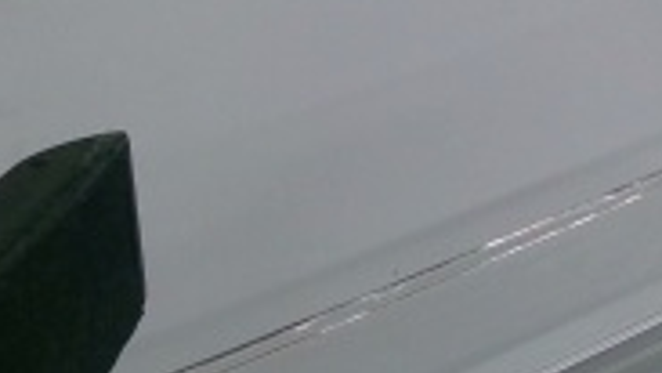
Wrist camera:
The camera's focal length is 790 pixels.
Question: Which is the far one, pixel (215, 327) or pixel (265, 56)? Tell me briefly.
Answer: That would be pixel (265, 56).

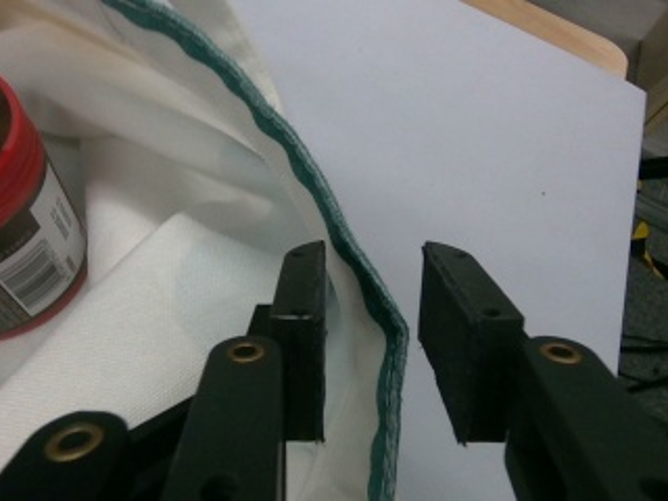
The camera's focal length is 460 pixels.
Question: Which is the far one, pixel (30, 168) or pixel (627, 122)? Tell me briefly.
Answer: That would be pixel (627, 122).

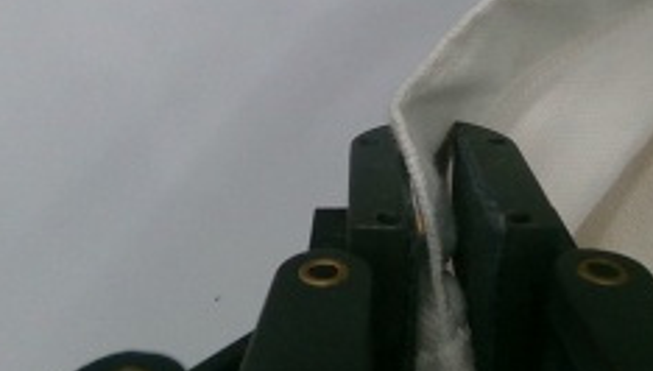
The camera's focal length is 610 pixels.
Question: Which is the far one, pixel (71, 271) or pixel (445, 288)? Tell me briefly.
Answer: That would be pixel (71, 271).

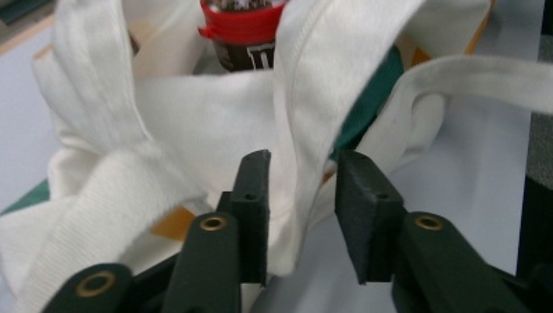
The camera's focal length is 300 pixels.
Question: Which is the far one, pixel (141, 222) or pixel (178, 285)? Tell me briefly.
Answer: That would be pixel (141, 222).

